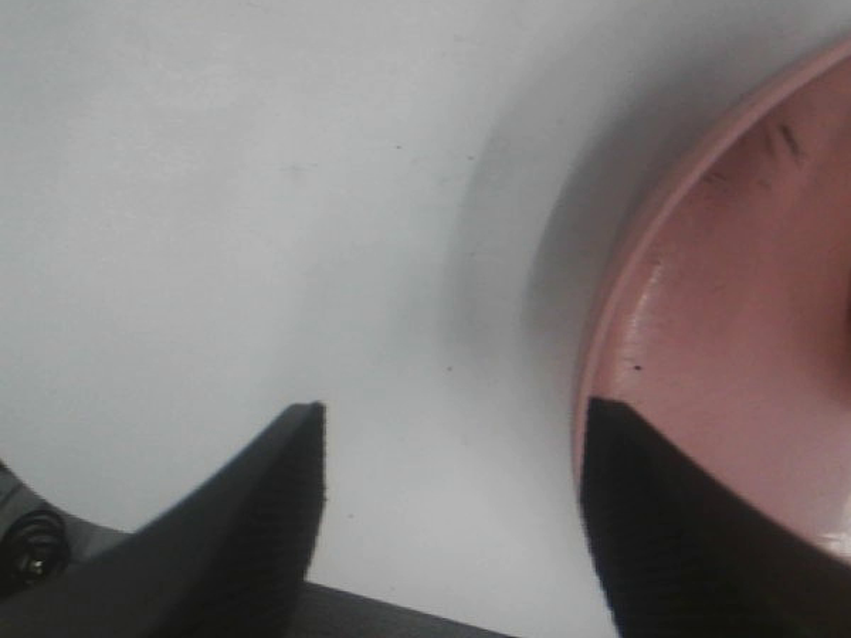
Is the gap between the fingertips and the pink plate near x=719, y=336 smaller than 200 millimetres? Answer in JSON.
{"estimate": true}

